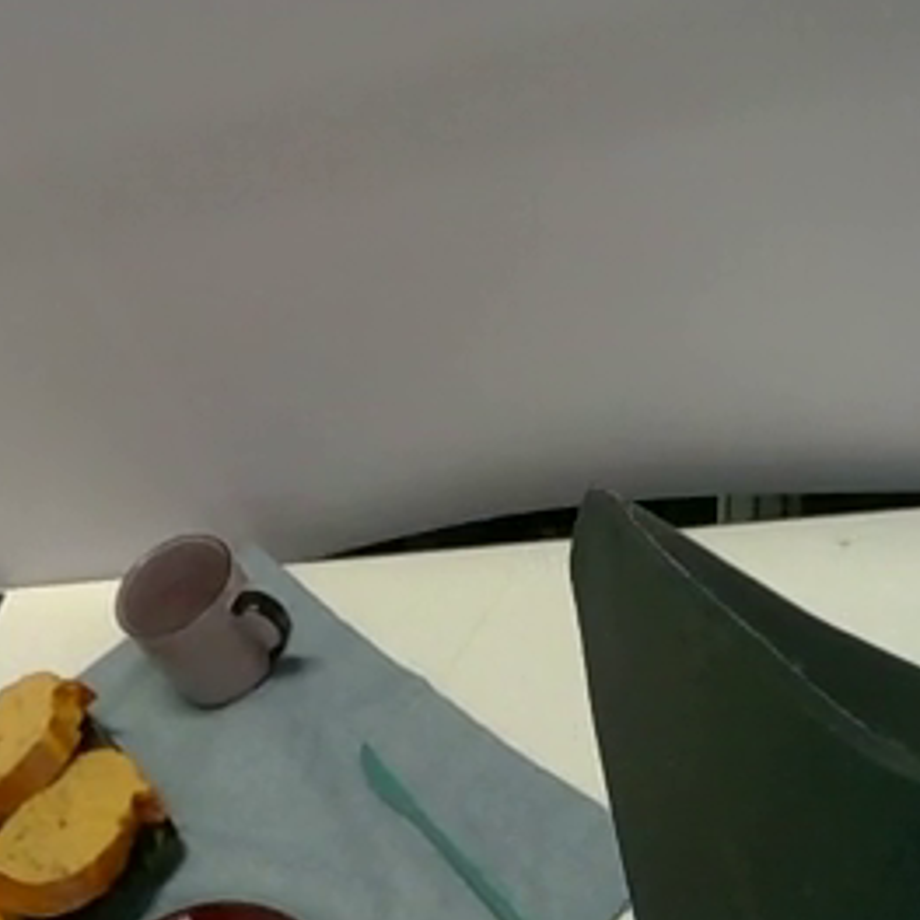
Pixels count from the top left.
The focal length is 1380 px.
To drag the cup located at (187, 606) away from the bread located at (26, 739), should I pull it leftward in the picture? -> No
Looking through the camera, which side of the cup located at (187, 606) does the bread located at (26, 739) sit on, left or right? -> Left
